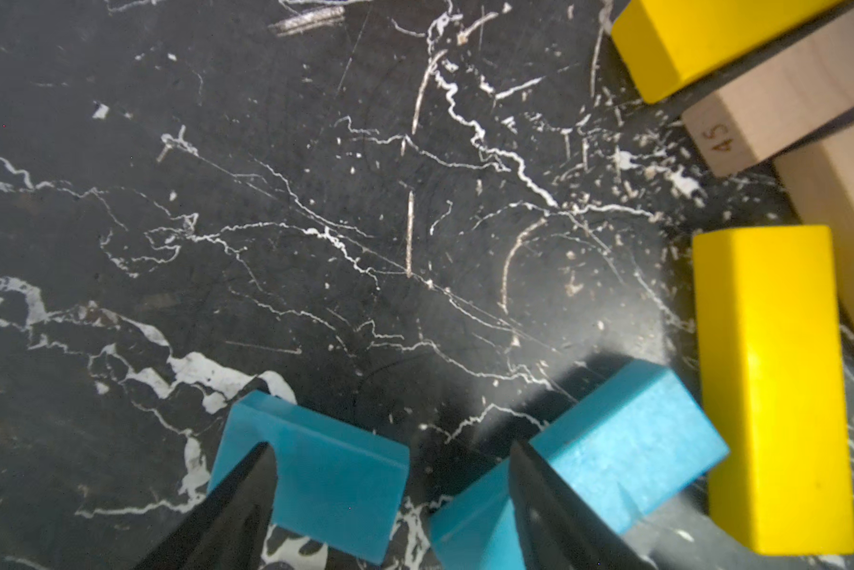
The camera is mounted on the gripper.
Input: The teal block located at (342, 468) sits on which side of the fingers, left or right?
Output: left
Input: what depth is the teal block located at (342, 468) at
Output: 99 millimeters
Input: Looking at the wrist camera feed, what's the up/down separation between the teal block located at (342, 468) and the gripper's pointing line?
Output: down by 6 millimeters
